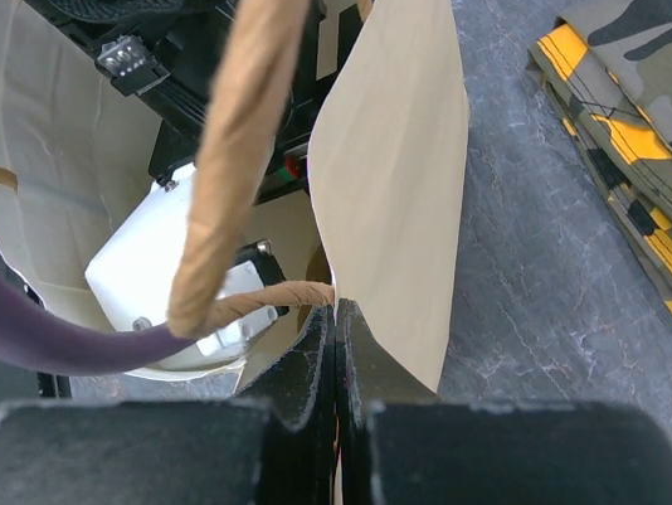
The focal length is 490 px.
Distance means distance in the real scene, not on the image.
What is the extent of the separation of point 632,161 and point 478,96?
0.417 feet

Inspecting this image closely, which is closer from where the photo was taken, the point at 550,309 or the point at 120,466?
the point at 120,466

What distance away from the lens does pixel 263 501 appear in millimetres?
37

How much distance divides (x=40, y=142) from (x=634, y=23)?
15.11 inches

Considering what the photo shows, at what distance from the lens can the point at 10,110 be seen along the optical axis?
192mm

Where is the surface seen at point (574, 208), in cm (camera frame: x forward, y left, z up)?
(37.5, -18.4, 3.4)

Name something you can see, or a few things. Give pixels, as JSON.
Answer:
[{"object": "twisted handle", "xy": [239, 145]}, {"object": "paper bag", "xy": [397, 158]}]

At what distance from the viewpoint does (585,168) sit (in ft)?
1.24

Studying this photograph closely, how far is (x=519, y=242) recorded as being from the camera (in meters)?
0.38

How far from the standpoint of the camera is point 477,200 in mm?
387

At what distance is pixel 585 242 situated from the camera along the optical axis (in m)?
0.37

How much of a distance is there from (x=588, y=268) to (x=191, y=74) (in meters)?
0.32

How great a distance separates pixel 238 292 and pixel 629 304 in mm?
329

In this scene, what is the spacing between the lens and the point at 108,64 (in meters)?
0.15

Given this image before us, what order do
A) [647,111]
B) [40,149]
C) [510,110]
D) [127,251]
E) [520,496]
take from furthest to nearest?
[510,110] → [647,111] → [40,149] → [127,251] → [520,496]

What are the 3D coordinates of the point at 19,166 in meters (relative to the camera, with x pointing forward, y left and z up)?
(0.193, 0.124, 0.034)

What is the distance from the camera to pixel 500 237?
38.0 cm

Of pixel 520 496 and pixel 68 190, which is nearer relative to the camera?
pixel 520 496
